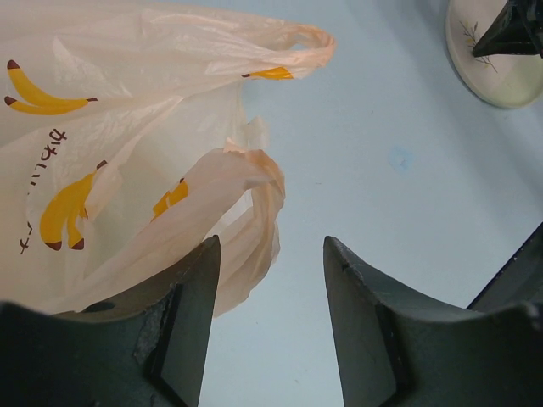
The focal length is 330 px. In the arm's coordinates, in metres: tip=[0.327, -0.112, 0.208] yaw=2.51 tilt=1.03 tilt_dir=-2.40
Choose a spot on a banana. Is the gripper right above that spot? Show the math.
Banana: at (64, 208)
Spot straight below the gripper: (214, 246)
Error right in the image ≈ -0.111 m
Error up in the image ≈ 0.027 m
Image right, in the arm's axes = (cos(yaw), sin(yaw)) = (cos(2.51), sin(2.51)) = (-0.807, 0.590)
Image up, in the arm's axes = (-sin(yaw), cos(yaw)) = (-0.590, -0.807)
Move = error right × image right + error up × image up = -0.111 × (-0.807, 0.590) + 0.027 × (-0.590, -0.807) = (0.074, -0.087) m
Goal = tip + move = (0.327, -0.112) + (0.074, -0.087) = (0.401, -0.199) m
Length of the move = √(0.074² + (-0.087)²) = 0.114 m
Lined up (within 0.02 m)? 0.114 ≥ 0.02, so no
